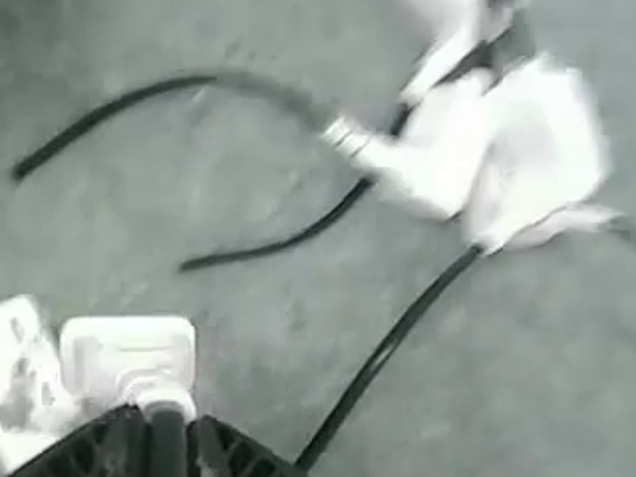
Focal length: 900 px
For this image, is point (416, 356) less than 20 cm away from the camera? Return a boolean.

False

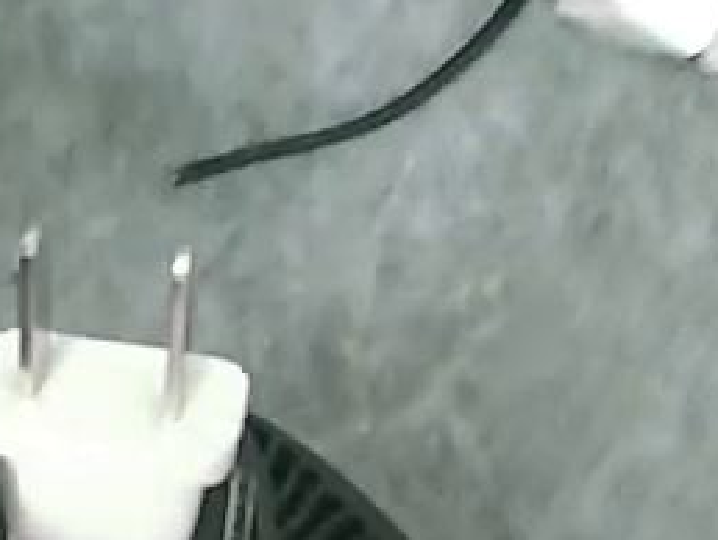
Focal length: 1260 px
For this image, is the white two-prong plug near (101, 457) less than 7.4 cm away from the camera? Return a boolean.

False

